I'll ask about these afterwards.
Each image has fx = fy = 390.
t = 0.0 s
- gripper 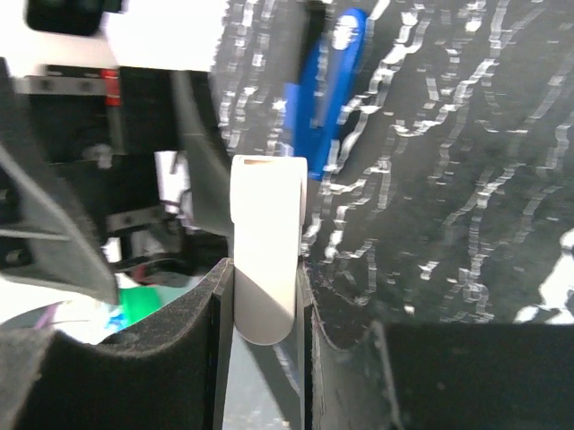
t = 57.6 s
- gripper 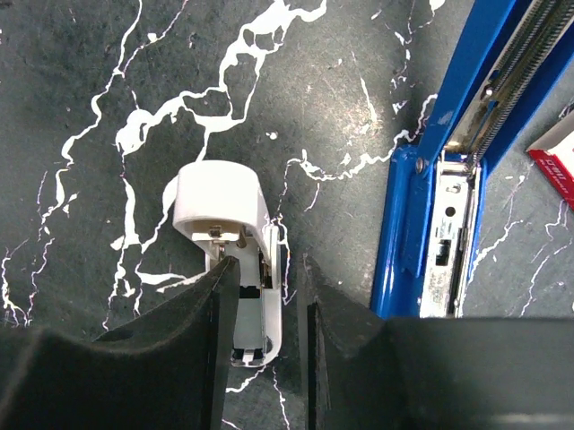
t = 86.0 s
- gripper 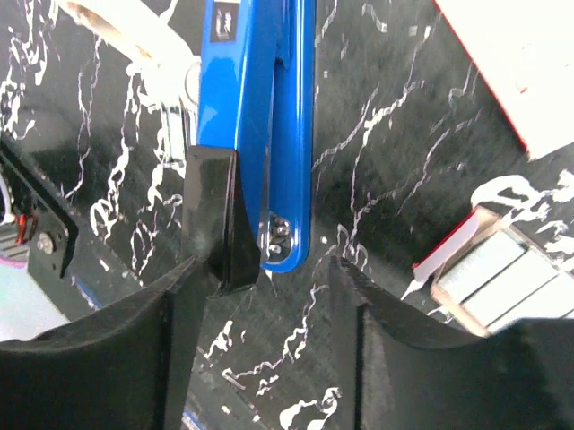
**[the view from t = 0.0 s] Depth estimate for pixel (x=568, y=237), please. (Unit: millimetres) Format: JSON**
{"value_mm": 202}

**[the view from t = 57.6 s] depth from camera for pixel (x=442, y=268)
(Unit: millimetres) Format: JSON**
{"value_mm": 144}

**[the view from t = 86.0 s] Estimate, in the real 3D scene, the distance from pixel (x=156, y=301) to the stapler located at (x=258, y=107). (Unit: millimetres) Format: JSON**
{"value_mm": 87}

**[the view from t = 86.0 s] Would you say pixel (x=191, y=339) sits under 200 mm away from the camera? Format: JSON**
{"value": true}

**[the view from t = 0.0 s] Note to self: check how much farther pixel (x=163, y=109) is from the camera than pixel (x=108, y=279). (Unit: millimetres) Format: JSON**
{"value_mm": 89}

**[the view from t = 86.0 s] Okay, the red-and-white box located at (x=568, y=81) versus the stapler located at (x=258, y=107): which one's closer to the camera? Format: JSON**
{"value": "red-and-white box"}

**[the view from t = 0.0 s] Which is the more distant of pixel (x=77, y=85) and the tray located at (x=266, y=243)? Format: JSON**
{"value": "pixel (x=77, y=85)"}

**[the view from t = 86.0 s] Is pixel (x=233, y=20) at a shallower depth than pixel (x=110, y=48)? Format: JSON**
{"value": true}

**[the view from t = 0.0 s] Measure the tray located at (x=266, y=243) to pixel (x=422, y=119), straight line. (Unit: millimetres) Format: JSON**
{"value_mm": 196}

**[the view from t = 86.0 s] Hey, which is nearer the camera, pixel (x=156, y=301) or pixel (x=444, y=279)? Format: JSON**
{"value": "pixel (x=156, y=301)"}

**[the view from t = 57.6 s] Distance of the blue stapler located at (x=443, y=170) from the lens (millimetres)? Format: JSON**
{"value_mm": 136}

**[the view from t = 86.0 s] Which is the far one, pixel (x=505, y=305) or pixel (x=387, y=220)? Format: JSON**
{"value": "pixel (x=387, y=220)"}

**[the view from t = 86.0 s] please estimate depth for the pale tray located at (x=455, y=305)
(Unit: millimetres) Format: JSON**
{"value_mm": 161}

